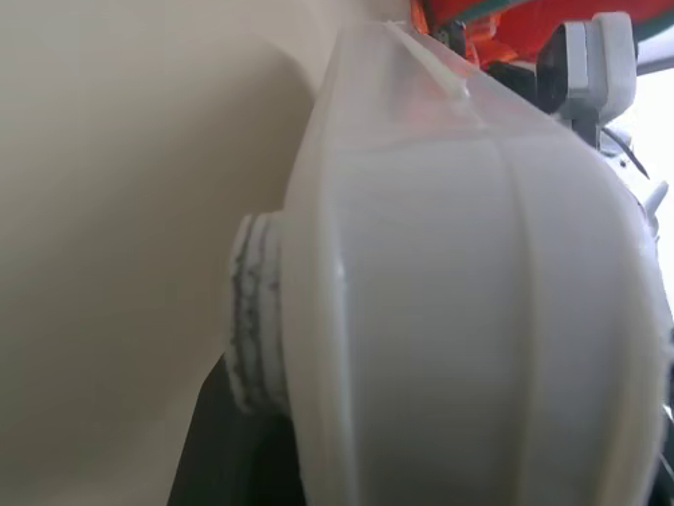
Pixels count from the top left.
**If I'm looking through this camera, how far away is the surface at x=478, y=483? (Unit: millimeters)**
It's 54 mm away.

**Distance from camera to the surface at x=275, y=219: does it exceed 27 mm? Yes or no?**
yes

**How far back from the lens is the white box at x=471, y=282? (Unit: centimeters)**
The white box at x=471, y=282 sits about 5.3 cm away.

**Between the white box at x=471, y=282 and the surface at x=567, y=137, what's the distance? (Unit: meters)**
~0.024 m

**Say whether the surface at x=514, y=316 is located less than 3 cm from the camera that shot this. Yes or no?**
no

